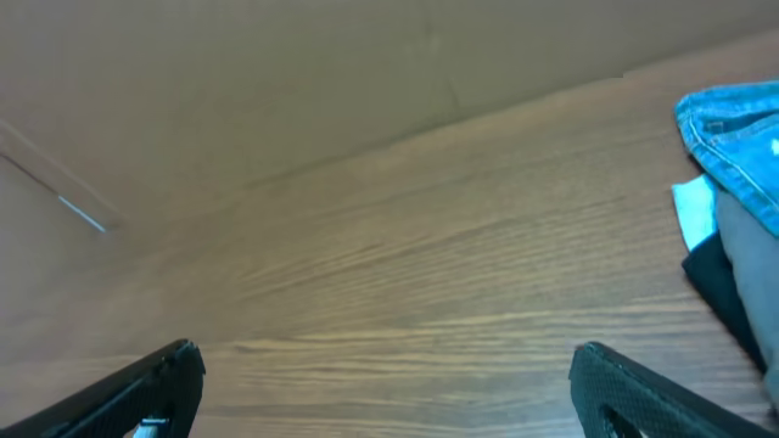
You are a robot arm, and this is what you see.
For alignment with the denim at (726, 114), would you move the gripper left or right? right
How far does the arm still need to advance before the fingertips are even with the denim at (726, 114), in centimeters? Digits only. 31
